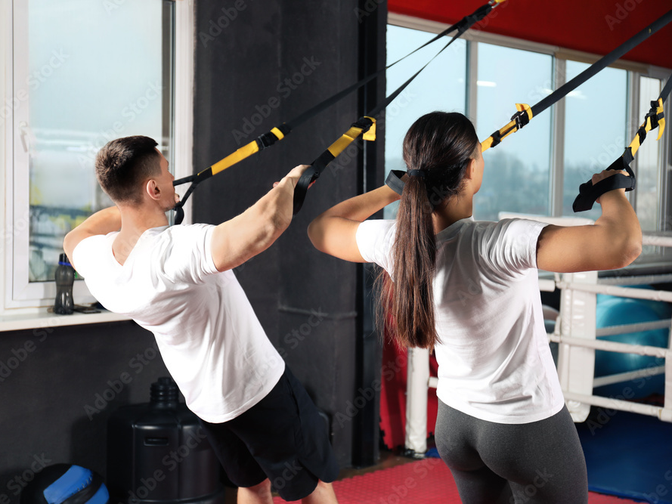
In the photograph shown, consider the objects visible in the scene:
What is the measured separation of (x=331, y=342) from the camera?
10.7 feet

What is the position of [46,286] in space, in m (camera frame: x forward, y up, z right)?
(2.87, -0.15, -1.29)

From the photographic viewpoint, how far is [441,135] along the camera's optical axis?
1292 millimetres

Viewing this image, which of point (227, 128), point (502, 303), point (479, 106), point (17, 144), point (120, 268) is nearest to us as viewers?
point (502, 303)

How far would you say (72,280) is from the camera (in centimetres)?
284

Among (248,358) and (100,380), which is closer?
(248,358)

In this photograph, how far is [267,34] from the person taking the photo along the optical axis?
3.38 m

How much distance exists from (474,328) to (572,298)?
2.19 meters

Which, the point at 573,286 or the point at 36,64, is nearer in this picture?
the point at 36,64

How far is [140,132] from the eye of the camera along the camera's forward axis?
3139 mm

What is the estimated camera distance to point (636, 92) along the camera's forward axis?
5.61 metres

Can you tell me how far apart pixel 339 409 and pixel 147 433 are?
1006 millimetres

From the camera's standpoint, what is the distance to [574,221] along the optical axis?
10.2 ft

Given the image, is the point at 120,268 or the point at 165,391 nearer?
the point at 120,268

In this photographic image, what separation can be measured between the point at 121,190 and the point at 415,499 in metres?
1.93

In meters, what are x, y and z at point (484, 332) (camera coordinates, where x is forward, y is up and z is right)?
(1.33, -0.16, 0.30)

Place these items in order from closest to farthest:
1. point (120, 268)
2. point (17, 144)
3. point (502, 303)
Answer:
point (502, 303)
point (120, 268)
point (17, 144)

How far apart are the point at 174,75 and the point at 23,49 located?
72 cm

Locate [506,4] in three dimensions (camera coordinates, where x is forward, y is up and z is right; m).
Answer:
(4.40, 1.66, 1.14)

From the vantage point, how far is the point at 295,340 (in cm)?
345

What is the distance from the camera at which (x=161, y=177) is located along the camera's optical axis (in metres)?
1.70

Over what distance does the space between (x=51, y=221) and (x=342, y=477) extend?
1827 millimetres

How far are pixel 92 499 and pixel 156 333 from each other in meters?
1.07
